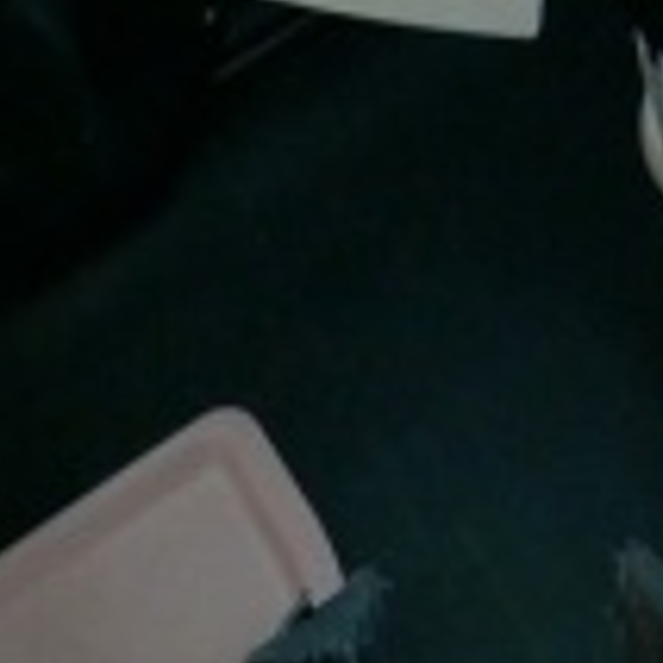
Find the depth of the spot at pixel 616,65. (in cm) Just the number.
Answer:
50.3
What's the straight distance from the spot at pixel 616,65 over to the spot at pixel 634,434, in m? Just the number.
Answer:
0.190
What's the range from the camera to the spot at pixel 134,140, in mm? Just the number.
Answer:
525
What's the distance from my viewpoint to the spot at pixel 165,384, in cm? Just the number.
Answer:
45.7
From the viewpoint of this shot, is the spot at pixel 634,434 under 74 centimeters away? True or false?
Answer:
true
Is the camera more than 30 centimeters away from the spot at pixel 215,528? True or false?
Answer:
true
